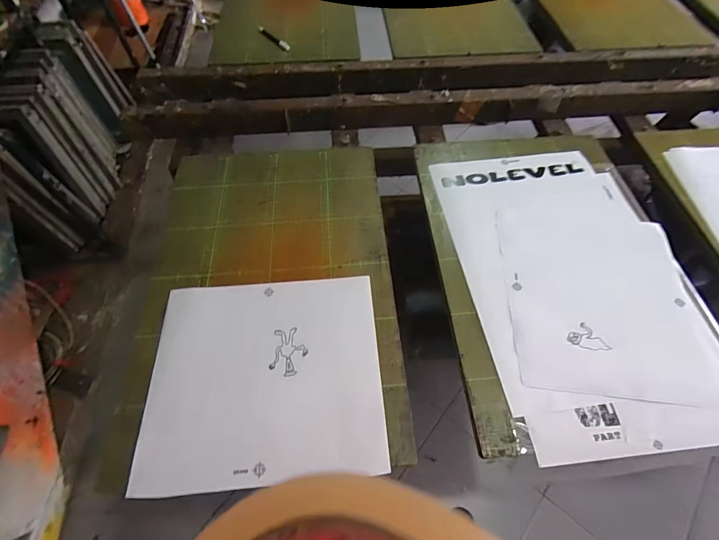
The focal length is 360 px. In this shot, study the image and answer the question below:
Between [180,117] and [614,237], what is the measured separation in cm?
85.2

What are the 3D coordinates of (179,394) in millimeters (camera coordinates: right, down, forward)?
(-245, 170, 495)

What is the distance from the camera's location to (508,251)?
0.621 m

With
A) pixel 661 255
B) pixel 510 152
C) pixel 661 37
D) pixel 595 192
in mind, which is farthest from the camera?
pixel 661 37

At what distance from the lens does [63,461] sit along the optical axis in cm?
120.8

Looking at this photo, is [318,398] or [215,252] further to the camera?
[215,252]

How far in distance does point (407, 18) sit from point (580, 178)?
674 millimetres

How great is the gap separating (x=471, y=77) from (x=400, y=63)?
0.176 meters

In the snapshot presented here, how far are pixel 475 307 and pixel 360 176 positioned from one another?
327 millimetres

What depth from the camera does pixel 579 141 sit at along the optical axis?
0.752 m

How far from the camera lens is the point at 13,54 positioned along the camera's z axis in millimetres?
1288

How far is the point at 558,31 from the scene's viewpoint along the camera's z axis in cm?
100.6

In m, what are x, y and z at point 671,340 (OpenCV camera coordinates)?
(0.460, 0.103, 0.534)

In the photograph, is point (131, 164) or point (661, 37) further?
point (131, 164)

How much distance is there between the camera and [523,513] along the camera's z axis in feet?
3.970

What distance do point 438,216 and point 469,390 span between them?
31.0 cm

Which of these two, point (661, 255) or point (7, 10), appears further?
point (7, 10)

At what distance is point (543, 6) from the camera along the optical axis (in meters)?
1.040

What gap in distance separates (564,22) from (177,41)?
2.257 metres

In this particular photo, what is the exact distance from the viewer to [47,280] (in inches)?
54.76

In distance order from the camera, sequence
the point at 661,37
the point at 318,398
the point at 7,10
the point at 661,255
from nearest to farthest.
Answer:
1. the point at 318,398
2. the point at 661,255
3. the point at 661,37
4. the point at 7,10

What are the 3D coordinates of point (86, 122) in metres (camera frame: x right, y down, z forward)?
(-1.251, -0.678, 1.667)

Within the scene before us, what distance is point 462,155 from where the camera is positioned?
2.434 ft
